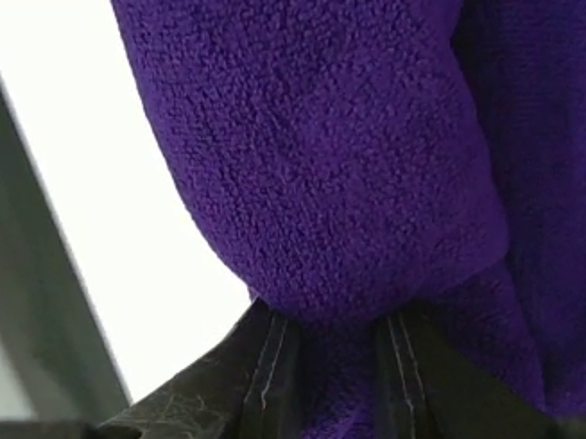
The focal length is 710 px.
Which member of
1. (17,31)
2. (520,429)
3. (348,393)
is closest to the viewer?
(520,429)

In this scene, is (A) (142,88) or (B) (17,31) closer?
(A) (142,88)

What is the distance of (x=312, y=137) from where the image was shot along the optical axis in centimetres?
10.9

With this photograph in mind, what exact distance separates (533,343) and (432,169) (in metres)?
0.048

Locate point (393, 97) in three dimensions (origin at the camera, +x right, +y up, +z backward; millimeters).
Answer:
(15, 19, -107)

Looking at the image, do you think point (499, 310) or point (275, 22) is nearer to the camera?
point (275, 22)

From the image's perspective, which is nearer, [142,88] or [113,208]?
[142,88]

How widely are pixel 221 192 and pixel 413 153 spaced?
0.103 feet

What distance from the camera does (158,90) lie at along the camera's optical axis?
0.111m

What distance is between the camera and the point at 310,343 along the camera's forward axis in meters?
0.124

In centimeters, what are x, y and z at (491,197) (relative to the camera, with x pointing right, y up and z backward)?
(3.5, 0.4, -12.1)

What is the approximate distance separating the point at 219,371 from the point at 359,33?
0.053m

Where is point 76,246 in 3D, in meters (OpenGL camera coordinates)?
(-0.091, -0.011, -0.304)

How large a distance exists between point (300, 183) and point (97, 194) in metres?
0.174

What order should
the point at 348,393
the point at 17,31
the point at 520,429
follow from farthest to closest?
the point at 17,31 > the point at 348,393 > the point at 520,429

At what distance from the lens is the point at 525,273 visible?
5.23 inches

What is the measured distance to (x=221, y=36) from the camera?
0.104 metres

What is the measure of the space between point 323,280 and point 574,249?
47 mm

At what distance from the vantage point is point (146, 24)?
0.107 meters

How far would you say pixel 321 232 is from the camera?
0.114 metres

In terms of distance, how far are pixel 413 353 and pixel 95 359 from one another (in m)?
0.273

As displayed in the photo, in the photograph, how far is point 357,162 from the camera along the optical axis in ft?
0.361

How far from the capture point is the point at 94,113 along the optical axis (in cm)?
24.6
